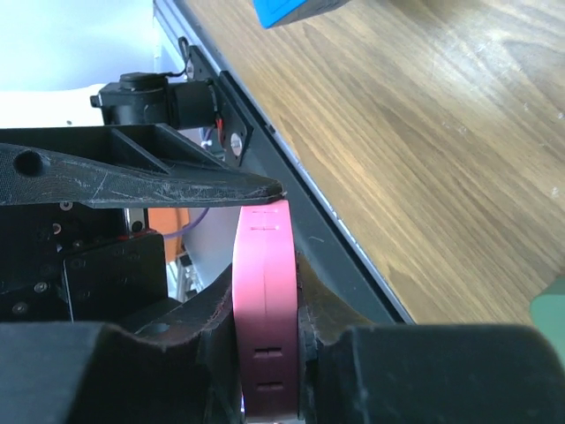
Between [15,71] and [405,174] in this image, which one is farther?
[15,71]

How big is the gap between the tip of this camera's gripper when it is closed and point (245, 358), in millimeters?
62

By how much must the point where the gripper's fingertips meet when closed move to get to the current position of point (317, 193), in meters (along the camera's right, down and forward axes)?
(0.038, -0.040, 0.196)

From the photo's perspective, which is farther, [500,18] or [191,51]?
[191,51]

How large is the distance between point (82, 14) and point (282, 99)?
1.517ft

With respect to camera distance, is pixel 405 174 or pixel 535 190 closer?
pixel 535 190

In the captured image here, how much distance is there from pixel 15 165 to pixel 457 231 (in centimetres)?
22.9

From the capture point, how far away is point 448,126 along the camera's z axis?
0.211 metres

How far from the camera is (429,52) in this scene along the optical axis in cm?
20.9

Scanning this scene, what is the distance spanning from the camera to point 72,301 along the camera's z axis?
0.155 m

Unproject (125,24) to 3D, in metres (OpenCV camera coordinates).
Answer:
(-0.287, -0.345, 0.626)

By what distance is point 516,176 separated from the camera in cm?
18.5

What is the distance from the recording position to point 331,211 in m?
0.334

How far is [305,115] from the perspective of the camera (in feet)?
1.089

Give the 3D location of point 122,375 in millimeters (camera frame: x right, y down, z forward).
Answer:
(-17, 17, 37)

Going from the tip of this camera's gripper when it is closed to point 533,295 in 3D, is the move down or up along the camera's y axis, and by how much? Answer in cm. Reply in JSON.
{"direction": "down", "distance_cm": 2.6}

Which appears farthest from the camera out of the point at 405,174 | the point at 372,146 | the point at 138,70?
the point at 138,70

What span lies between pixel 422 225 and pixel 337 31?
162 mm

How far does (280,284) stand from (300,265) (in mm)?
36

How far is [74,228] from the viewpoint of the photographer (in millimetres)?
157

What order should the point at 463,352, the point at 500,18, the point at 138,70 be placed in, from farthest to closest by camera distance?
the point at 138,70, the point at 500,18, the point at 463,352

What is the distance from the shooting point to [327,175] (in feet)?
1.070

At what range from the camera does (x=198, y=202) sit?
0.122 metres

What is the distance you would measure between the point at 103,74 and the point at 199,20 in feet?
1.002

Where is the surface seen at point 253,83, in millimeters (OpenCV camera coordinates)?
(-35, -150, 400)

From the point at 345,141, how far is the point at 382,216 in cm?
7.0

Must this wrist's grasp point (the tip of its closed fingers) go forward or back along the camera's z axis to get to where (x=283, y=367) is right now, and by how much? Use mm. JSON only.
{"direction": "back", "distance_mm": 57}
